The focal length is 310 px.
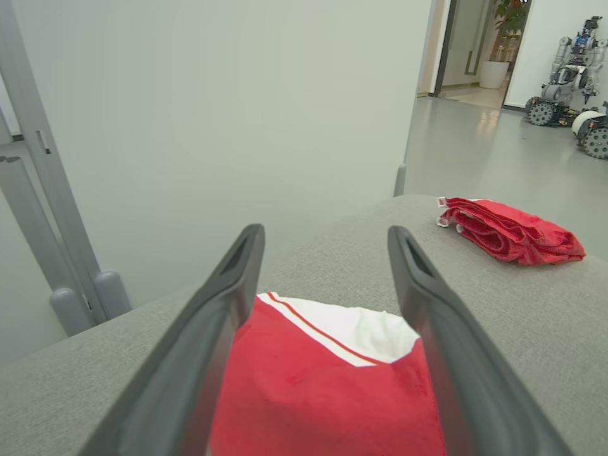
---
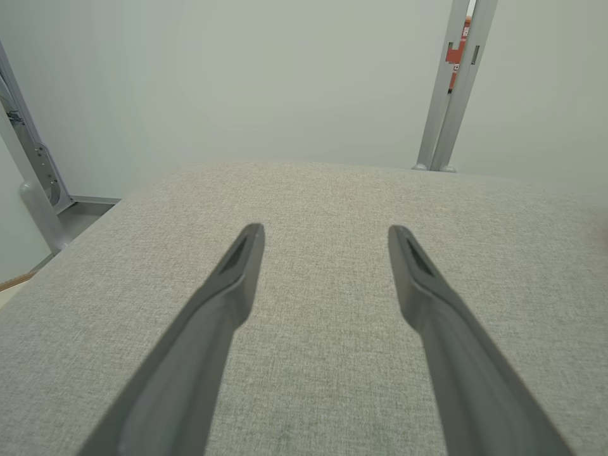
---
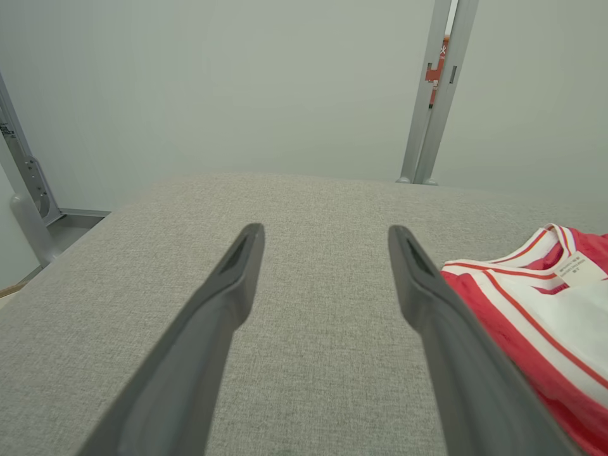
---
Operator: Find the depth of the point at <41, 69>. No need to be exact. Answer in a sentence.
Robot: I'd estimate 681 mm.
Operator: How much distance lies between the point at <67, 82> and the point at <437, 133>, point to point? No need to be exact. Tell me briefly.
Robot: Approximately 855 mm.
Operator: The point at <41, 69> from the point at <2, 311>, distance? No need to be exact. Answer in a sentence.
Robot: My estimate is 690 mm.
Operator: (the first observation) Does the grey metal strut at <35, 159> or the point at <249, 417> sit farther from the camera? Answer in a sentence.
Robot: The farther one is the grey metal strut at <35, 159>.
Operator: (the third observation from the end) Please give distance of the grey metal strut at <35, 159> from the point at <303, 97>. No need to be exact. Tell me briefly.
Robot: About 495 mm, straight-line.
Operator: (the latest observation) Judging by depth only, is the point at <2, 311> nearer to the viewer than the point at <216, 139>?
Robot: Yes
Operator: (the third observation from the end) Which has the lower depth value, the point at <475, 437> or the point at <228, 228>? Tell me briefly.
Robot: Closer: the point at <475, 437>
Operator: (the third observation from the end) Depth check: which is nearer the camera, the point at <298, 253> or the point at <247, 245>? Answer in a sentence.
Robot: That would be the point at <247, 245>.
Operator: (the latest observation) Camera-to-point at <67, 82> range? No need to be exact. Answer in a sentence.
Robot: That's 693 mm.
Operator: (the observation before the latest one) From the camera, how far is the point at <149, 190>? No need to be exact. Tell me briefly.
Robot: Roughly 383 mm from the viewpoint.
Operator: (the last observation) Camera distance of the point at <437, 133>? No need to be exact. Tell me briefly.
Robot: Maybe 690 mm.
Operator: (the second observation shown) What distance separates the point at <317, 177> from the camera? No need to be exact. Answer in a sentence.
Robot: It's about 387 mm away.
